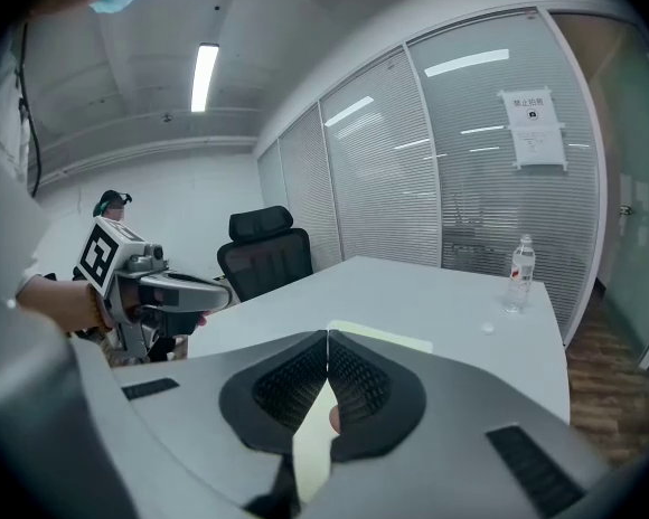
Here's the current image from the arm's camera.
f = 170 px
Prompt: How far away does the spot at pixel 406,185 sit from the point where this was shot? Answer in a sentence.
Response: In this image, the depth of the spot at pixel 406,185 is roughly 116.0 centimeters.

Prompt: Find the real distance, not the image one, between the spot at pixel 406,185 and the spot at pixel 194,248. Answer in a sentence.
Response: As the crow flies, the spot at pixel 406,185 to the spot at pixel 194,248 is 370.0 centimeters.

Prompt: distance from the spot at pixel 236,337 to the spot at pixel 359,101? Answer in a sentence.
Response: As the crow flies, the spot at pixel 236,337 to the spot at pixel 359,101 is 192.7 centimeters.

Prompt: Along the viewing direction, how far away is the spot at pixel 236,337? Answer in a sentence.
Response: The estimated depth of the spot at pixel 236,337 from the camera is 48.0 centimeters.

Prompt: Which is closer: the spot at pixel 359,101, the spot at pixel 290,291? Answer in a sentence.
Response: Between the spot at pixel 359,101 and the spot at pixel 290,291, the one more in the foreground is the spot at pixel 290,291.

Prompt: Depth reading at the spot at pixel 472,321? Answer in a sentence.
Response: The estimated depth of the spot at pixel 472,321 from the camera is 35.7 centimeters.

Prompt: How far into the scene is the spot at pixel 194,248, counting from the camera? Answer in a sentence.
Response: The range from the camera to the spot at pixel 194,248 is 290.9 centimeters.

